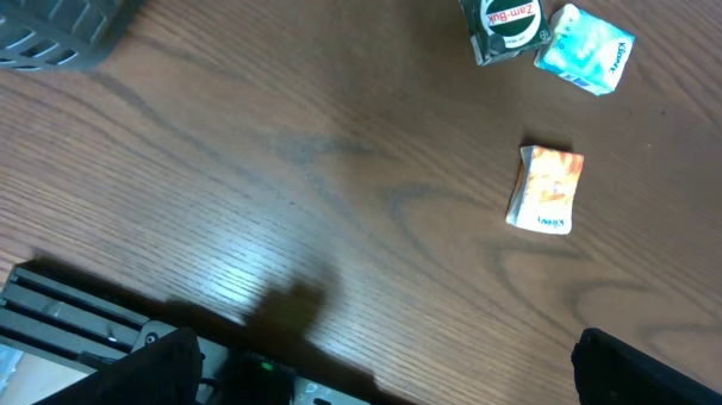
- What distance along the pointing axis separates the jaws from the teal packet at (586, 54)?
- approx. 0.295 m
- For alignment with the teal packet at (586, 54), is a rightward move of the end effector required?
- yes
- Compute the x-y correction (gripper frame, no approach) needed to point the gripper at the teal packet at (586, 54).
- right: 0.178 m / up: 0.051 m
